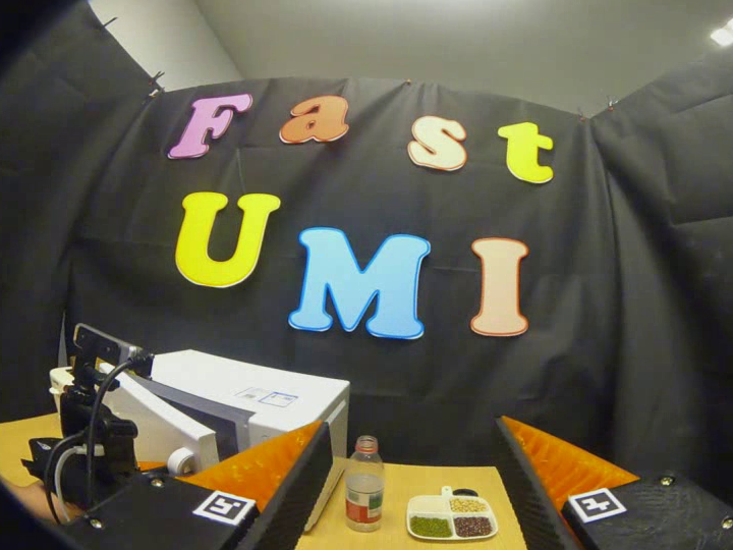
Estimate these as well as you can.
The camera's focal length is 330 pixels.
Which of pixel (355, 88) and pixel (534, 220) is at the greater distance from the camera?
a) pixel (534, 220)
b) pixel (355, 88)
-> b)
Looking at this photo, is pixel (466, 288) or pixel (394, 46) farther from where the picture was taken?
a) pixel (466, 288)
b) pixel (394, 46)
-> b)
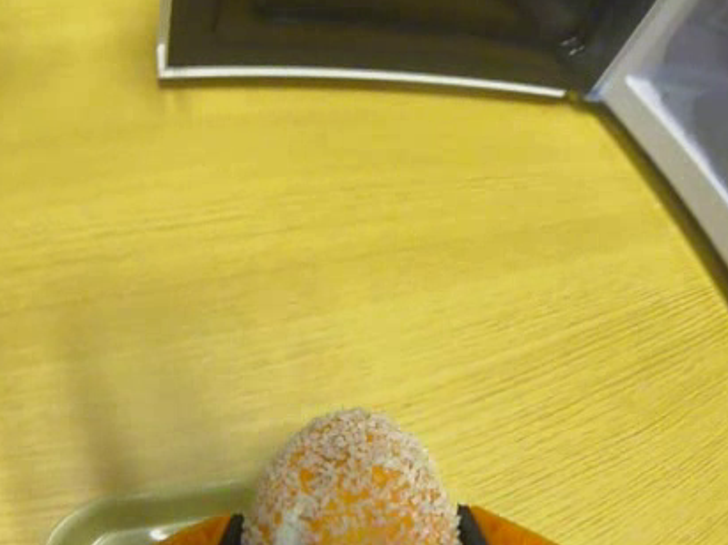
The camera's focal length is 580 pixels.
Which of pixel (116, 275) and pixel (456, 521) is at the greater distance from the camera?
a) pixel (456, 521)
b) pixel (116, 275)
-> b)
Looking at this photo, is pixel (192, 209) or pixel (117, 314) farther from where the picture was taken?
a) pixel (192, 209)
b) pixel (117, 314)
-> a)
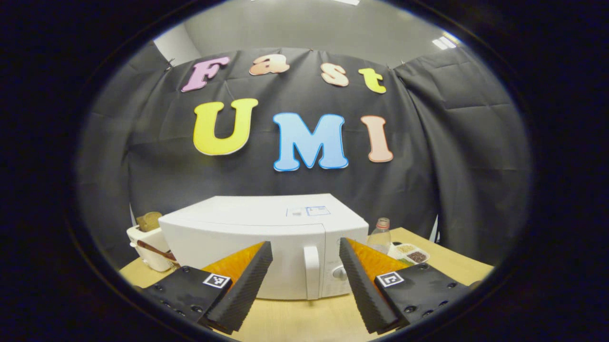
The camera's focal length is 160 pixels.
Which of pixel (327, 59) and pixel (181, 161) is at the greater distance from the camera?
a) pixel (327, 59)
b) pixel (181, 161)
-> a)
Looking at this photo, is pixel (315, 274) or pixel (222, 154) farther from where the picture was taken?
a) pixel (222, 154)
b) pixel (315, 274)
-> a)
